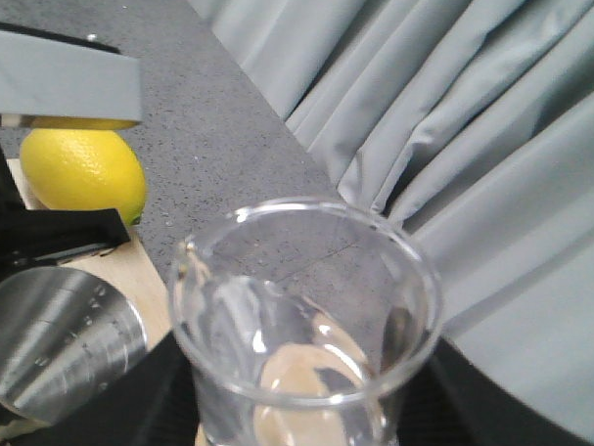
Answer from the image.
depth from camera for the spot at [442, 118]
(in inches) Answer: 20.0
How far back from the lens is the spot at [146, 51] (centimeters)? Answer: 56.0
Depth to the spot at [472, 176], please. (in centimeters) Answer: 52.6
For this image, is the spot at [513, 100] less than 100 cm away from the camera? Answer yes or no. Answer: yes
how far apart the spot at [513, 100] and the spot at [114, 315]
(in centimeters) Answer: 43.3
